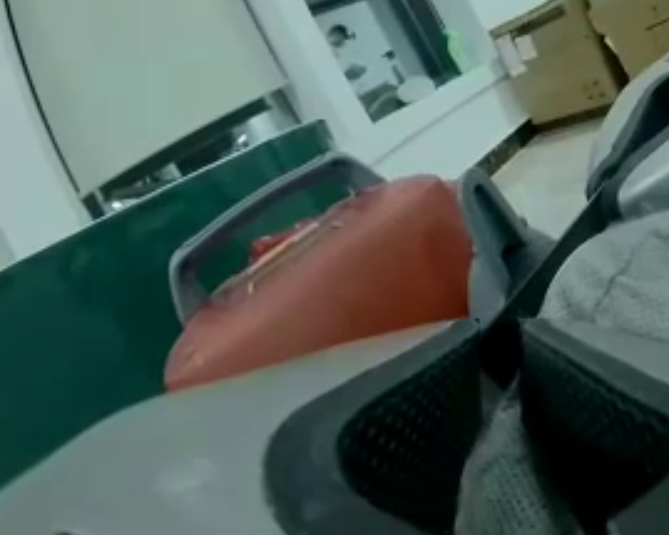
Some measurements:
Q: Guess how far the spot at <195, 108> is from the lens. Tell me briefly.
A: About 1.24 m.
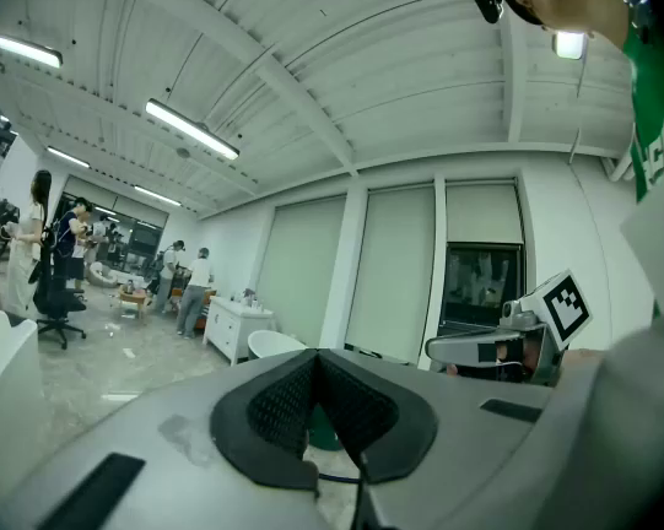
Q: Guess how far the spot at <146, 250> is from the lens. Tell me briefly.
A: About 3.64 m.
